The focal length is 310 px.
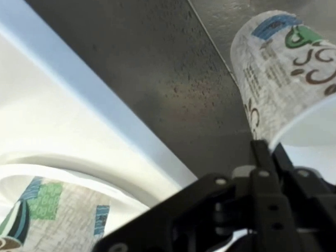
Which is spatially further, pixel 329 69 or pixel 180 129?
pixel 180 129

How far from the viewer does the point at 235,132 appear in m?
0.324

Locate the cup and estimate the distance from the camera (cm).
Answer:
(298, 77), 14.8 cm

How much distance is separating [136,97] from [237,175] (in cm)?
9.2

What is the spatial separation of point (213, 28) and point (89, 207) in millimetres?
196

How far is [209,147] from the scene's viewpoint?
0.269 meters

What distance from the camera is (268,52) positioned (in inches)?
7.02

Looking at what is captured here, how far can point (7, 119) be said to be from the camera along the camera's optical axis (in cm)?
19.7

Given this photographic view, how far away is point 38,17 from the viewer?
15.2 centimetres

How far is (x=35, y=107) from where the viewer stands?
178mm

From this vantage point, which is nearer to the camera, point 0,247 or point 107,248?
point 107,248

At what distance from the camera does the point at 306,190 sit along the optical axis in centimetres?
10.9

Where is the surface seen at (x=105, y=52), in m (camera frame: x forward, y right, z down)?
(0.186, -0.036, -0.043)

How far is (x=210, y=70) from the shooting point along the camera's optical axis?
0.298 m

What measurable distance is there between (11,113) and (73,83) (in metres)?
0.053

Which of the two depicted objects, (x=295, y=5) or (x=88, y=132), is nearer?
(x=88, y=132)

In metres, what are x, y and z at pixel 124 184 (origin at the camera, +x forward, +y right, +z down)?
(0.228, -0.030, 0.042)

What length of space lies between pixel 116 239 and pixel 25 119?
12.6cm
